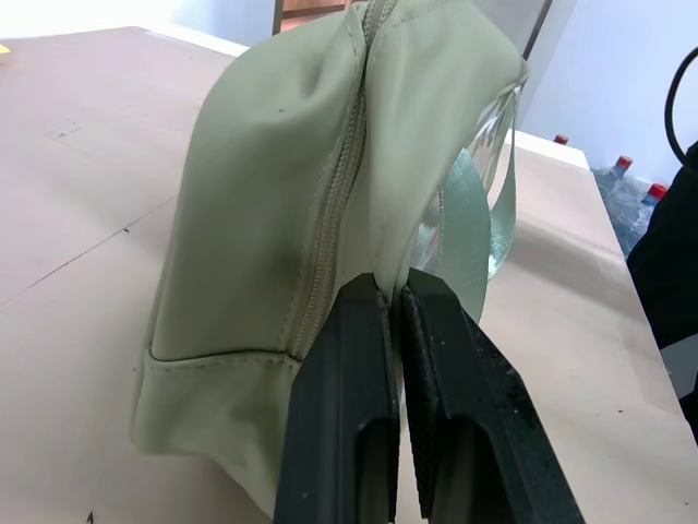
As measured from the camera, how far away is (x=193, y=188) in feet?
0.325

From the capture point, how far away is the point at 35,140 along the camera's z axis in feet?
1.163

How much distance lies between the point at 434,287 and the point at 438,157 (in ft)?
0.102

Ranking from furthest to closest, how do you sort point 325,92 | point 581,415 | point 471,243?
point 581,415, point 471,243, point 325,92

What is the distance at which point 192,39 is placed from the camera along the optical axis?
0.750 meters

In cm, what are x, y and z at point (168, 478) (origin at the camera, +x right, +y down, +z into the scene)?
(-7.2, 8.5, 16.6)

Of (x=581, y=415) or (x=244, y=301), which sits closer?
(x=244, y=301)

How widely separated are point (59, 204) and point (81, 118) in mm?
159

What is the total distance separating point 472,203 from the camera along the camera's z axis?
12.1cm

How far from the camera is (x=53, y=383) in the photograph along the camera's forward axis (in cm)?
18.9

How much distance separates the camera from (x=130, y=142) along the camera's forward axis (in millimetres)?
385

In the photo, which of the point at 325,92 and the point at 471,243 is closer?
the point at 325,92

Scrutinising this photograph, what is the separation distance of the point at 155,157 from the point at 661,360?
426mm

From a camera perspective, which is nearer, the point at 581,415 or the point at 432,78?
the point at 432,78

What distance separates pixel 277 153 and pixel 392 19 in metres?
0.045

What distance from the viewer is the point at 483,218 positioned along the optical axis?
5.05 inches

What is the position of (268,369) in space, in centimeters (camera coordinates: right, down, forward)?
(-2.3, 3.0, 11.9)

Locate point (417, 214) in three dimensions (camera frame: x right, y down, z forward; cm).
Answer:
(1.3, -1.0, 8.7)

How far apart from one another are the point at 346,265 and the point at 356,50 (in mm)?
51

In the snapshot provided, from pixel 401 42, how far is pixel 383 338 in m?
0.074

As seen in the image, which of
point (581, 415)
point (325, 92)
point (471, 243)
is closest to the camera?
point (325, 92)

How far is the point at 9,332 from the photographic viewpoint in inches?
8.15

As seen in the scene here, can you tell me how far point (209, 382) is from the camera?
11.8 centimetres
